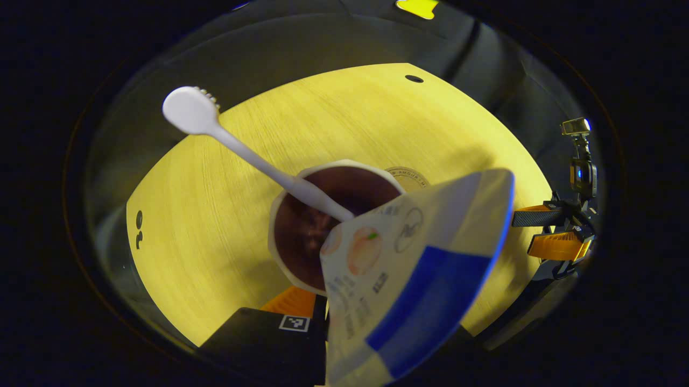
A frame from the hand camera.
Operator: Estimate the distance between the camera and the spot at pixel (263, 229).
Robot: Its depth is about 20.2 centimetres.
Operator: How far off is the spot at pixel (392, 105) from whoever took this picture?
Robot: I'd say 28.0 centimetres.
Operator: Depth of the spot at pixel (265, 136) from the viewer?
Robot: Roughly 25.0 centimetres from the viewpoint.
Operator: Depth estimate for the spot at pixel (239, 207), please.
Robot: Somewhere near 21.0 centimetres.
Operator: What's the distance between the spot at pixel (239, 207) and the spot at pixel (337, 107)?
Robot: Somewhere around 25.2 centimetres.
Operator: From where this photo was taken, how far away is the spot at pixel (337, 107)?
Robot: Depth: 27.4 centimetres.
